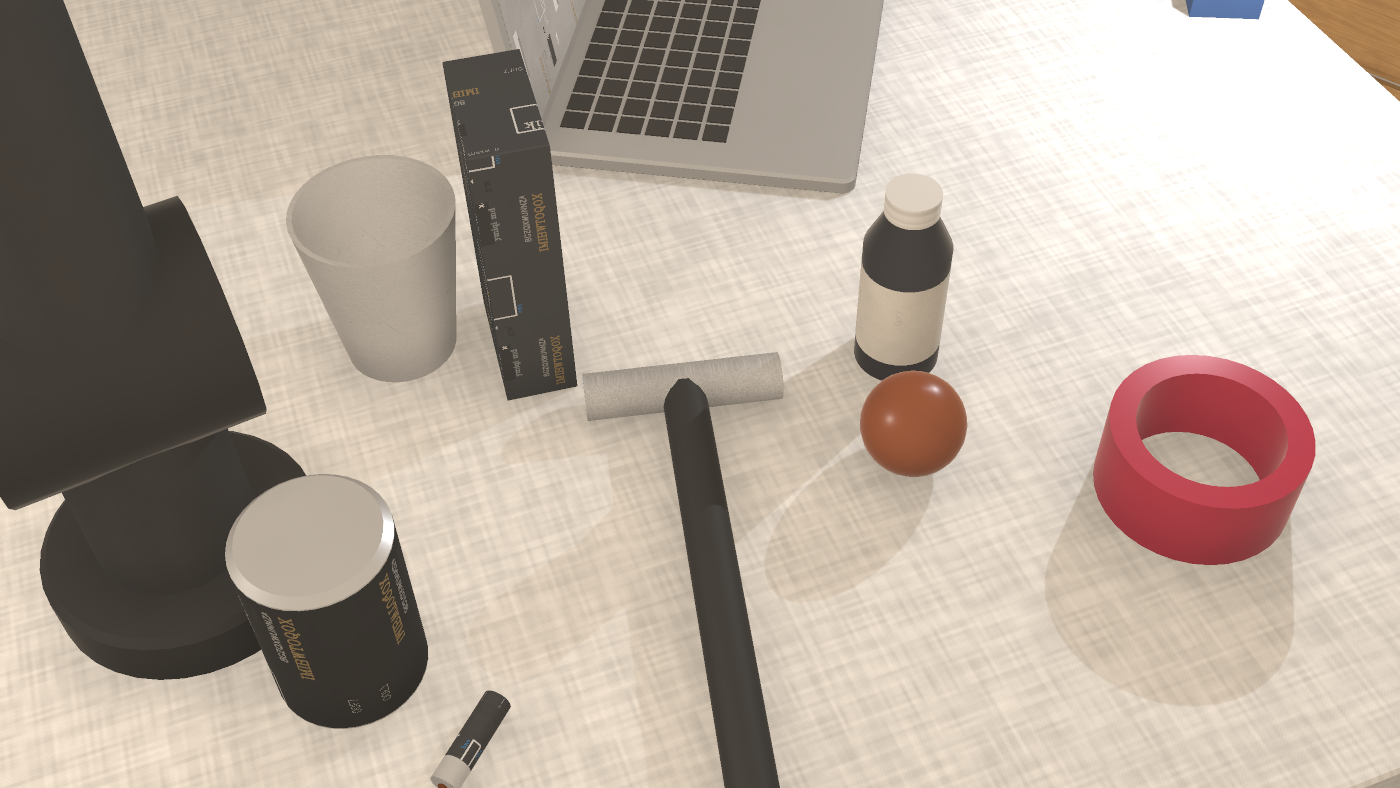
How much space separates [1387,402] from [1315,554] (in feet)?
0.405

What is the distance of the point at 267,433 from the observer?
0.859m

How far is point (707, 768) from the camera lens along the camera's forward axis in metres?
0.719

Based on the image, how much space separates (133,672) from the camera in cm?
74.8

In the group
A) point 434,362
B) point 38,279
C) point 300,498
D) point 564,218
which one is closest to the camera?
point 38,279

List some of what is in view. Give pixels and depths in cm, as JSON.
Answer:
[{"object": "battery", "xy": [471, 741], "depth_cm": 71.4}, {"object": "can", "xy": [329, 599], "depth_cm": 65.6}]

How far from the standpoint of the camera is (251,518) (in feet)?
2.238

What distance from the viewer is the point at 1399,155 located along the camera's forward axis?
100.0 centimetres

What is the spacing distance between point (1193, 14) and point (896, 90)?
0.234 metres

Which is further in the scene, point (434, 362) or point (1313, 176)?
point (1313, 176)

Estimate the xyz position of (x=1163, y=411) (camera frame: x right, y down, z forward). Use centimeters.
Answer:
(25.2, 0.9, 83.3)

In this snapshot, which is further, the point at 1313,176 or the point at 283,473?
the point at 1313,176

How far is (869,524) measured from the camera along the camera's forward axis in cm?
81.1

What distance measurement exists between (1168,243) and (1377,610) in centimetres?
27.4

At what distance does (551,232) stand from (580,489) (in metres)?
0.141

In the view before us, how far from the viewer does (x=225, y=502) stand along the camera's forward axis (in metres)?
0.733

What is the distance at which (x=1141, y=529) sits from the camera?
0.791 meters

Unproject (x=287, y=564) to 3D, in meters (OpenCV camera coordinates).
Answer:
(-0.179, 0.074, 0.665)
